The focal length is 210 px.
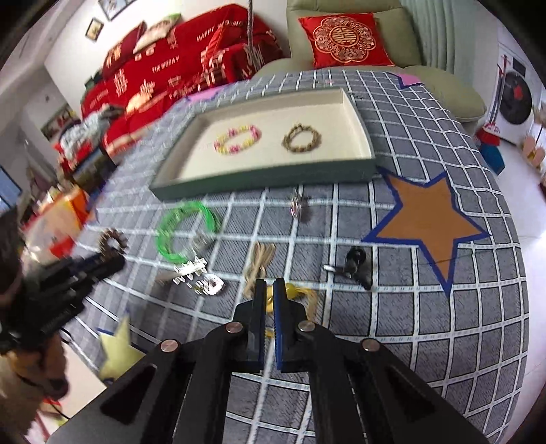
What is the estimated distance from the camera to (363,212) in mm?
190

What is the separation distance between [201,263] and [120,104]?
7.620ft

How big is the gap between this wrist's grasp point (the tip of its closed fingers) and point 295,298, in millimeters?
48

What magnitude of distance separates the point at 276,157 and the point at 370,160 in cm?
12.2

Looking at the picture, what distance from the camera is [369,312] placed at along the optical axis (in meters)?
0.144

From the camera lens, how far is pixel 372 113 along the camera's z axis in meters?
0.273

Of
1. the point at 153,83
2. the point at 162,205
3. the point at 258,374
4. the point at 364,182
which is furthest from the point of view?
the point at 153,83

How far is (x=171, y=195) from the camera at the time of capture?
10.39 inches

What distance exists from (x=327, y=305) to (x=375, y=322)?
42 millimetres

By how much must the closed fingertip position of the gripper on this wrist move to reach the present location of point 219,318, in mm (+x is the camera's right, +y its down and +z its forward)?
(-44, 39, 45)

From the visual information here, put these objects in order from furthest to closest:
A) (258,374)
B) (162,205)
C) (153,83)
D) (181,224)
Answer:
1. (153,83)
2. (162,205)
3. (181,224)
4. (258,374)

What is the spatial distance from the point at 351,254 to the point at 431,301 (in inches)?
3.41

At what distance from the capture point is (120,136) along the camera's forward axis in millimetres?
1187

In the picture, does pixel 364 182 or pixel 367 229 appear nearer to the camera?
pixel 367 229

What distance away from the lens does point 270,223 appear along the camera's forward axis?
0.696ft

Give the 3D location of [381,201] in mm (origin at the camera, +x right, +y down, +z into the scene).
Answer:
(116, -32, 190)

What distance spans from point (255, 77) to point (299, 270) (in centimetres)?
80.6

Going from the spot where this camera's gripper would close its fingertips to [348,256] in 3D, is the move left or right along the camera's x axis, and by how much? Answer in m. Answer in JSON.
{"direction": "right", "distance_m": 0.063}

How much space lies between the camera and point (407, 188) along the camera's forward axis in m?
0.189

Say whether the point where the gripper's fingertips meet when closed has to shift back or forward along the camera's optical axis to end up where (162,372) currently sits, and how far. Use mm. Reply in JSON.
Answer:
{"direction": "back", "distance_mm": 81}

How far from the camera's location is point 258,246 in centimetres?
20.2

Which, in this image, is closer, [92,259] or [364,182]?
[92,259]

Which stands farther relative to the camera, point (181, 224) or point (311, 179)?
point (181, 224)

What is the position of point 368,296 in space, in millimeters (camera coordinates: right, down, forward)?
(82, 51, 151)

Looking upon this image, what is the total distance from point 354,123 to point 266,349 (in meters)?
0.295

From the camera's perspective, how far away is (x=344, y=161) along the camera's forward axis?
18.6 centimetres

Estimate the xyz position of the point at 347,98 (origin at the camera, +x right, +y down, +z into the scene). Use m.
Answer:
(0.125, -0.209, 0.259)
